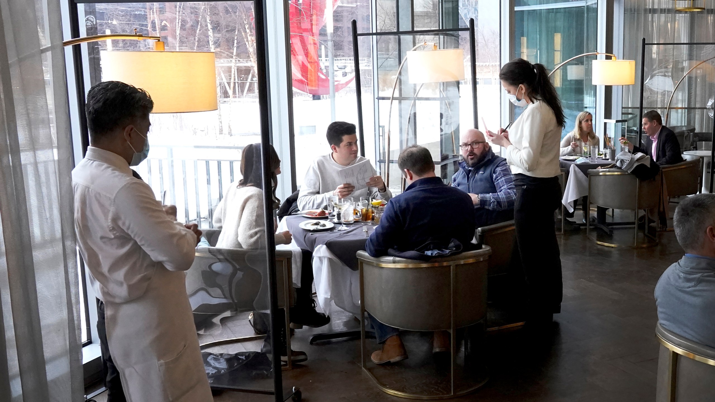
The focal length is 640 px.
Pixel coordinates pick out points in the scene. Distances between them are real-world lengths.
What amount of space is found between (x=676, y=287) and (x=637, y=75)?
7586 mm

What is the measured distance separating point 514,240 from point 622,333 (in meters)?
0.85

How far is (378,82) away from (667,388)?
15.1ft

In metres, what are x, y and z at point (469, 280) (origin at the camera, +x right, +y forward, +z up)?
(0.54, 3.09, -0.38)

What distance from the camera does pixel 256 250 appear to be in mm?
2703

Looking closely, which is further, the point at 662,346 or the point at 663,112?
the point at 663,112

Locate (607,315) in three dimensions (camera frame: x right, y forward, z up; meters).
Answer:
(1.61, 4.12, -0.74)

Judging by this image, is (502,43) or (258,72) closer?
(258,72)

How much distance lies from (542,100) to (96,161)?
104 inches

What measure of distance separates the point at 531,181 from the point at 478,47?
4.30m

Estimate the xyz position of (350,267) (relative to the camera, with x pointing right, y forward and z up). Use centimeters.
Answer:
(-4, 355, -37)

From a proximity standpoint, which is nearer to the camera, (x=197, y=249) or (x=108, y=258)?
(x=108, y=258)

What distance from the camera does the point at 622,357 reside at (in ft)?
11.4

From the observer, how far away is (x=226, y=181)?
2.68m

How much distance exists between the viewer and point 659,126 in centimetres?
669

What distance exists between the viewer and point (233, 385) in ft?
9.52

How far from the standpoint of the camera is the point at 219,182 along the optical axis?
8.76 feet

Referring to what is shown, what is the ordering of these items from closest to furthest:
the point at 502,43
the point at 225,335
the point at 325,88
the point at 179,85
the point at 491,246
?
the point at 179,85 → the point at 225,335 → the point at 491,246 → the point at 325,88 → the point at 502,43

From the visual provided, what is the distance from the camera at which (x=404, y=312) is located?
10.1 feet

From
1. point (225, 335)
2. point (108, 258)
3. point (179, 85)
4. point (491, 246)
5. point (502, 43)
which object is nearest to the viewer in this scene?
point (108, 258)

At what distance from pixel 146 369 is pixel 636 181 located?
5.03 metres

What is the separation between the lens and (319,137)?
5773 mm

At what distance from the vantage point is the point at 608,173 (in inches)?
232
